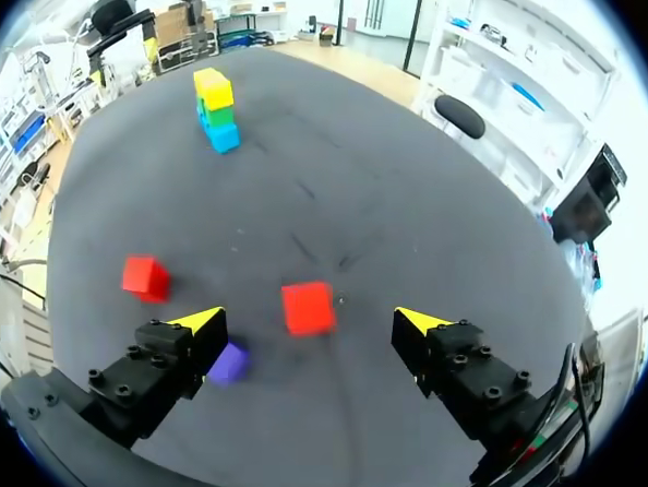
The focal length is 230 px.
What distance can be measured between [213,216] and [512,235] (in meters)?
0.37

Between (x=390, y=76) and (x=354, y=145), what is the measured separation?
3.14 m

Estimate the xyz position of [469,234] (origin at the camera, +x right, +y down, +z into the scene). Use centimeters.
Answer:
(16.9, -0.9, 23.0)

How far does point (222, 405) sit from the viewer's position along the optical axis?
131 mm

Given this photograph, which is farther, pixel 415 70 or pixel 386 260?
pixel 415 70

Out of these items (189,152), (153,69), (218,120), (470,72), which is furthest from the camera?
(153,69)

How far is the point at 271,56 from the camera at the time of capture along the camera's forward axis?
1.643 feet

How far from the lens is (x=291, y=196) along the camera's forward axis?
0.766 ft

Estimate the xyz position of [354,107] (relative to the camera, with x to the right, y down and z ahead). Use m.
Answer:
(0.053, -0.232, 0.345)

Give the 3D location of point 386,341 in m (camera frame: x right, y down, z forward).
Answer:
(0.050, 0.079, 0.169)

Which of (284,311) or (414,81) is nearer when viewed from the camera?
(284,311)

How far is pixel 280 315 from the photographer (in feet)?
0.57

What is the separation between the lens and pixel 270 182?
0.24 metres

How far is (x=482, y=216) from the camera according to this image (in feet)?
0.81

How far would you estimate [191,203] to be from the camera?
0.22 m

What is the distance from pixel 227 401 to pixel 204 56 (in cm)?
288.6

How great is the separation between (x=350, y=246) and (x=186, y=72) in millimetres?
702

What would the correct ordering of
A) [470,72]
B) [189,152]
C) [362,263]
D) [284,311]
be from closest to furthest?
[284,311]
[362,263]
[189,152]
[470,72]

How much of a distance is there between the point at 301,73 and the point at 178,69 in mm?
463

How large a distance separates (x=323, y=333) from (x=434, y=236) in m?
0.15

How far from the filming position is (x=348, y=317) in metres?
0.18

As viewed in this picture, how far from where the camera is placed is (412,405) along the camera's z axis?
141 mm

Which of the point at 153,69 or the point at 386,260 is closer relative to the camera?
the point at 386,260
